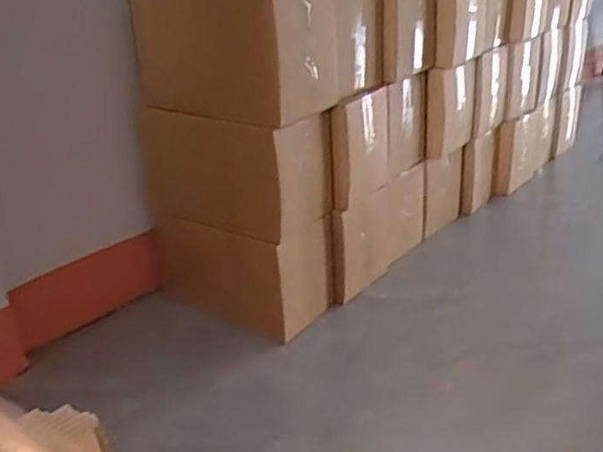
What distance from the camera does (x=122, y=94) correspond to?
4.994 feet

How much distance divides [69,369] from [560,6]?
1712 millimetres

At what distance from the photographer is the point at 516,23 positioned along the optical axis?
5.902ft

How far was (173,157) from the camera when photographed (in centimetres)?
139.0

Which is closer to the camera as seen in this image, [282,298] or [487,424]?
[487,424]

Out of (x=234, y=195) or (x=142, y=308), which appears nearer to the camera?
(x=234, y=195)

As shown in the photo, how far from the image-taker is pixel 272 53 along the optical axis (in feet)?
3.80

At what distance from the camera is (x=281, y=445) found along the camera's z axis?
1.18 meters

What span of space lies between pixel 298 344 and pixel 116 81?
0.73m

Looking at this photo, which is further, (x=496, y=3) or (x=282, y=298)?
(x=496, y=3)

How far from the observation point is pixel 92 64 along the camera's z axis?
4.652 feet

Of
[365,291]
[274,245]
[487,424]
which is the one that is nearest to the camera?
[487,424]

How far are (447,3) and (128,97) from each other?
79.2 cm

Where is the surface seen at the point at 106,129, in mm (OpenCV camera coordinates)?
(-445, -220, 1491)

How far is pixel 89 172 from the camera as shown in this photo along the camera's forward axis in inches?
57.31

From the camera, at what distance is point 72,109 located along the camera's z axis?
1401 millimetres

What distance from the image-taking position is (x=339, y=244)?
146.9 cm

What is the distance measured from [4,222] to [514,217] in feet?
4.84

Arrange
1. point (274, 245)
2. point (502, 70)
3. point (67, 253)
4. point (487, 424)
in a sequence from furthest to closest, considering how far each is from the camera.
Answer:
point (502, 70) → point (67, 253) → point (274, 245) → point (487, 424)

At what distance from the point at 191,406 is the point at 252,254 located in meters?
0.33

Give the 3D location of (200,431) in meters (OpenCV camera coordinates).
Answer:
(-0.190, 0.387, 1.221)

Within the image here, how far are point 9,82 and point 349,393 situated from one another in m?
0.87

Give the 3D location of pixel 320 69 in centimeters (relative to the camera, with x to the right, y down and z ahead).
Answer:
(3.7, -30.3, 124.7)
